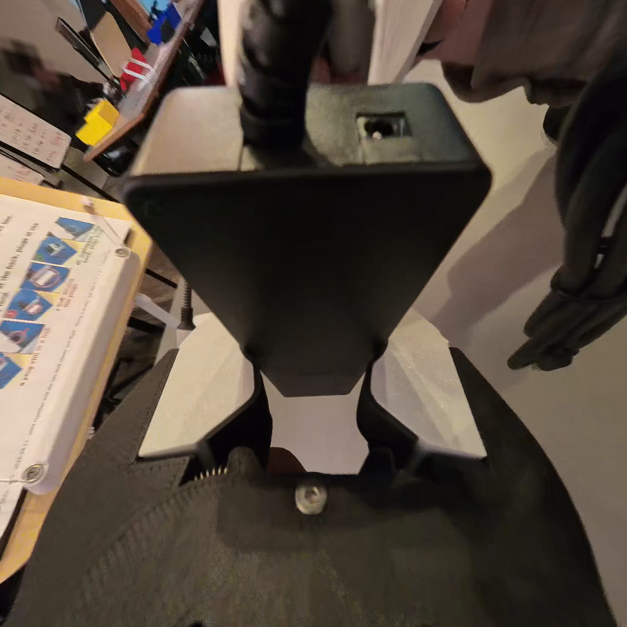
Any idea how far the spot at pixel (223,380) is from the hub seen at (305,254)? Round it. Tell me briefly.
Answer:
Roughly 2 inches.
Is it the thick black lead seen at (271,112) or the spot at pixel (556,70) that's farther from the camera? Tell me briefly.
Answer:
I'd go with the spot at pixel (556,70).
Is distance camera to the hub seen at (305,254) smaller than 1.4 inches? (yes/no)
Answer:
no
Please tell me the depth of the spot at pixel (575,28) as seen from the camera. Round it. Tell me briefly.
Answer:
7 inches or so.
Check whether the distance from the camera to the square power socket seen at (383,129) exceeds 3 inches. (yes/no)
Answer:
no
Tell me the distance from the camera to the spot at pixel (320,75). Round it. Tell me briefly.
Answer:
About 5 inches from the camera.
